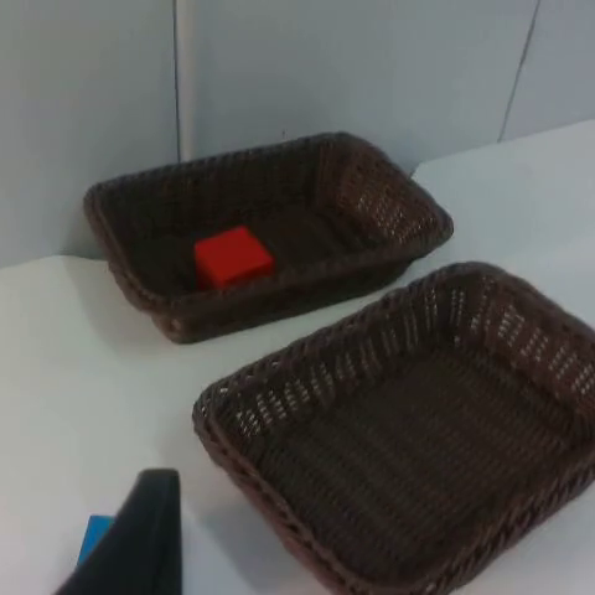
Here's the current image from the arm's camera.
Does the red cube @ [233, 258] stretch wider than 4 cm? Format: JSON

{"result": true}

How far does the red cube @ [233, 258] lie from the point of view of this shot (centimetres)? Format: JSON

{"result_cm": 62.4}

